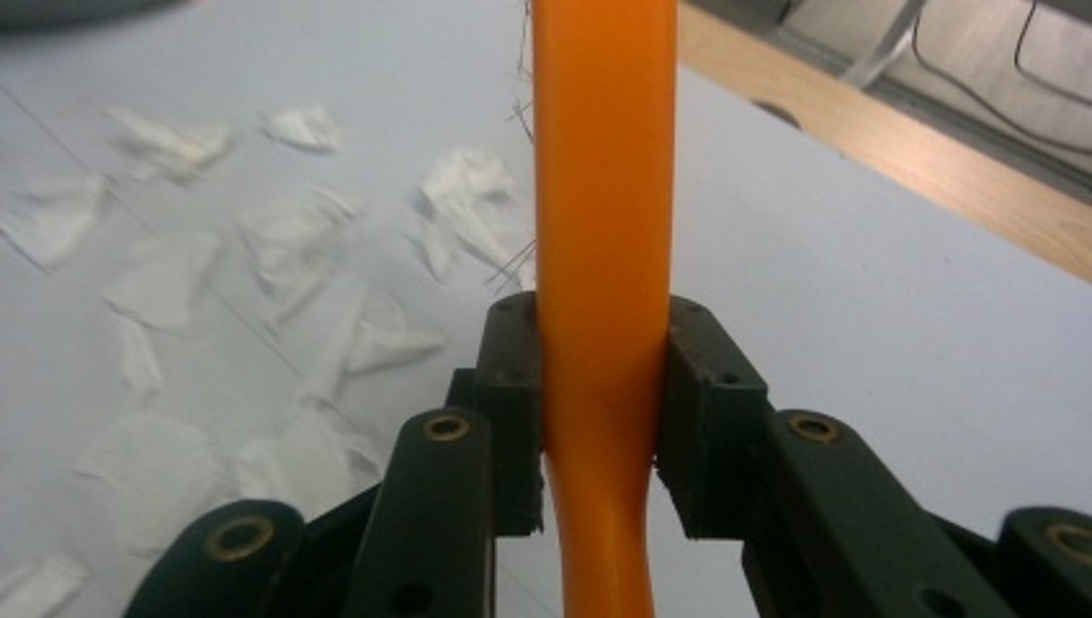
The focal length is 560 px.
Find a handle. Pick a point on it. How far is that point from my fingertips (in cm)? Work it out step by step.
Where the fingertips would meet: pixel (589, 341), depth ≈ 11.2 cm
Handle: pixel (603, 194), depth ≈ 8.3 cm
Ahead = object depth - fingertip depth = 8.3 - 11.2 = -2.9 cm
Right of the fingertips ≈ 0.0 cm
Down from the fingertips ≈ -2.3 cm
Straight-line distance = √(ahead² + right² + down²) = √((-2.9)² + 0.0² + (-2.3)²) = 3.7 cm
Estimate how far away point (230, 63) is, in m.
0.329
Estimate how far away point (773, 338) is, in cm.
26.1
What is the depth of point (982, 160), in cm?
36.7
